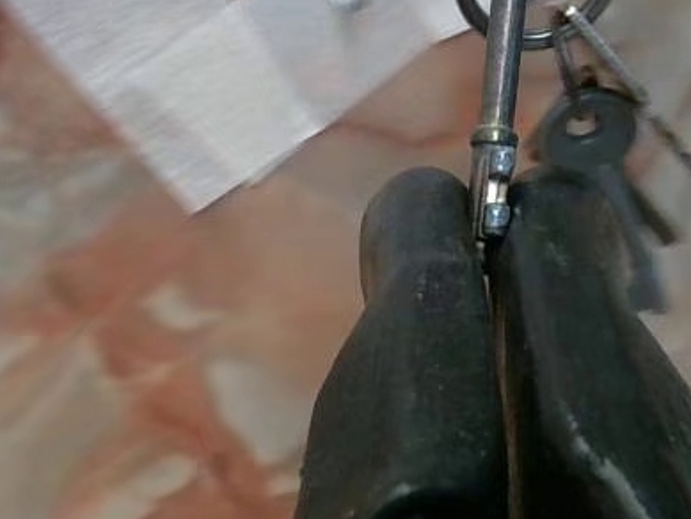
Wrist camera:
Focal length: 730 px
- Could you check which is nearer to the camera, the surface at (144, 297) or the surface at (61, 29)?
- The surface at (61, 29).
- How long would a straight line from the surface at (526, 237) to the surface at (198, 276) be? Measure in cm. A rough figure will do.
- Approximately 11 cm.
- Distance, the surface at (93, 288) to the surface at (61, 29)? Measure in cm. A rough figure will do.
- Approximately 5 cm.
